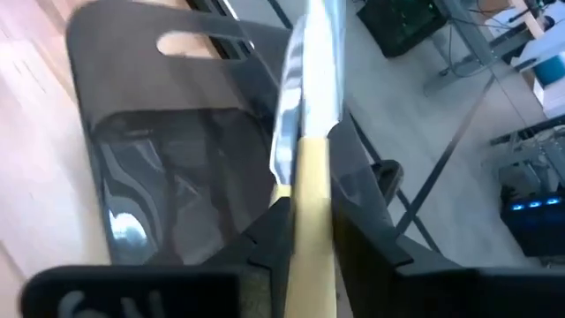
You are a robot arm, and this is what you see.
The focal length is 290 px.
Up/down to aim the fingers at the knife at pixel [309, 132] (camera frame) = up
